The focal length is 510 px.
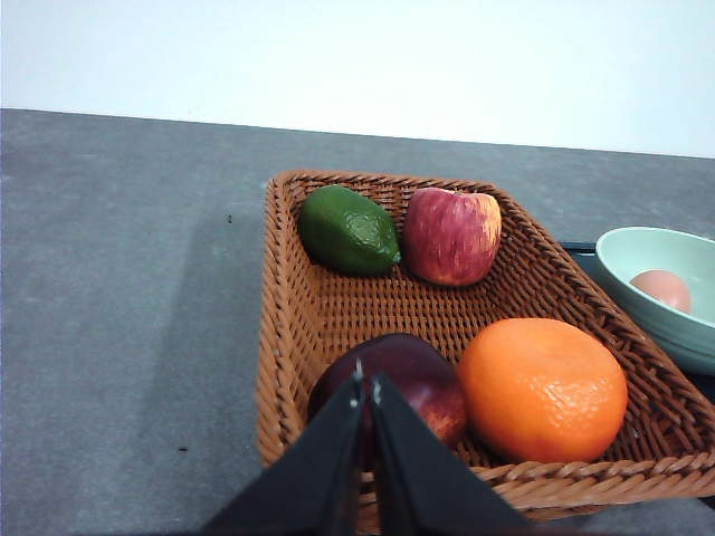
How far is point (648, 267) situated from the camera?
40.0 cm

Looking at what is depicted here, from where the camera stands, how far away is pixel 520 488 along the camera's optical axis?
174 millimetres

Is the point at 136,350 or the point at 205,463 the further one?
the point at 136,350

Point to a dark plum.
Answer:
[401, 379]

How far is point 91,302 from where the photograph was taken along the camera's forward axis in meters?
0.33

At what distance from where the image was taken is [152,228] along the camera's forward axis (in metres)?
0.43

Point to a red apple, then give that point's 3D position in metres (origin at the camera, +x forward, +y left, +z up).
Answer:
(451,233), at (0.341, -0.054, 0.022)

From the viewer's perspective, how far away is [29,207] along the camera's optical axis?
1.413ft

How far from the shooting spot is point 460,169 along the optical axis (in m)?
0.66

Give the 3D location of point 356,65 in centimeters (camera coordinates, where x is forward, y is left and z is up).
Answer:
(67.0, 2.0, 26.6)

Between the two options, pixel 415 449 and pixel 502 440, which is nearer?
pixel 415 449

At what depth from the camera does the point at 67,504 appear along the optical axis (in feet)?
0.71

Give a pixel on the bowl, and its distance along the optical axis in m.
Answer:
(637, 262), 0.397 m

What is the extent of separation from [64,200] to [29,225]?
50 millimetres

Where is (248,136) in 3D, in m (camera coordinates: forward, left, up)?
(0.659, 0.160, 0.169)

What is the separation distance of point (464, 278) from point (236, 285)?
164 mm

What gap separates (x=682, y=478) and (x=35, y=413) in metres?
0.29

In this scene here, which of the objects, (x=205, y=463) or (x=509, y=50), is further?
(x=509, y=50)

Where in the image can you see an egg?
(661, 290)

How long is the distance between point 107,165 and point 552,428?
0.50 metres

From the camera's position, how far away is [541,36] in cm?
68.7
